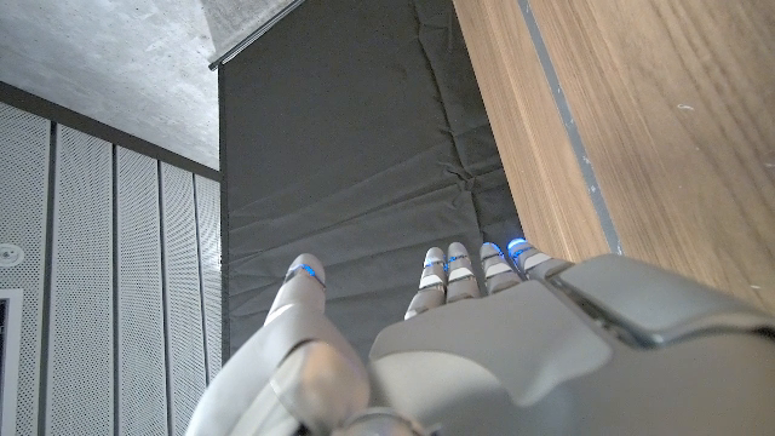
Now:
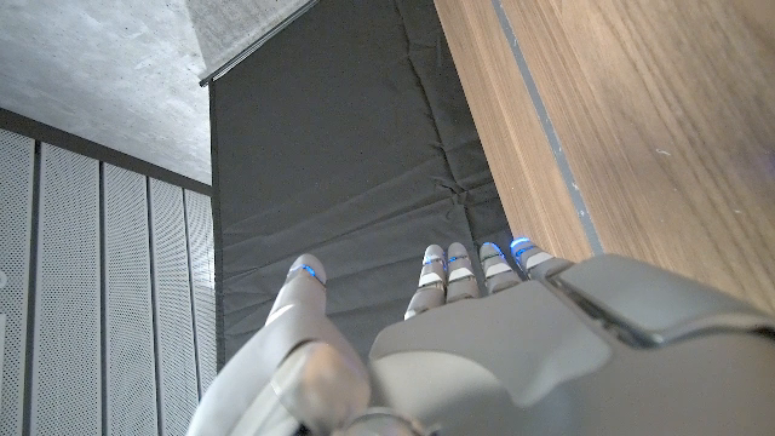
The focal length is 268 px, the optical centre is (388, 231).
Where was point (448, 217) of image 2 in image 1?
[454, 204]
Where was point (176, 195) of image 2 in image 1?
[186, 180]
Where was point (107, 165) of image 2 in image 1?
[120, 148]
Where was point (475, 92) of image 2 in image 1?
[485, 72]
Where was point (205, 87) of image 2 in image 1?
[214, 71]
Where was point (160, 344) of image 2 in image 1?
[170, 324]
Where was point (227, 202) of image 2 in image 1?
[234, 186]
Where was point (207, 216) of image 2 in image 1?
[216, 201]
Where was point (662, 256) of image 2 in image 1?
[679, 226]
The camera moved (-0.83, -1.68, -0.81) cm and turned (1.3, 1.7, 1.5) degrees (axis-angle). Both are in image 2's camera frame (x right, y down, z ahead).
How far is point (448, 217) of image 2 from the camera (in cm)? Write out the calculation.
Match in image 1: (454, 204)
Lens distortion: small
With the camera's turn undone = (454, 204) rotated by (-1.3, -1.7, -1.5) degrees = (445, 209)
Shift in y = 209 - 217 = -8 px, too small to triangulate
Depth ≈ 63.3 cm
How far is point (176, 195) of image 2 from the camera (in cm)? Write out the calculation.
Match in image 1: (186, 180)
Lens distortion: small
With the camera's turn undone = (186, 180) rotated by (-1.3, -1.7, -1.5) degrees = (173, 191)
Shift in y = 191 - 195 = -4 px, too small to triangulate
Depth ≈ 156.0 cm
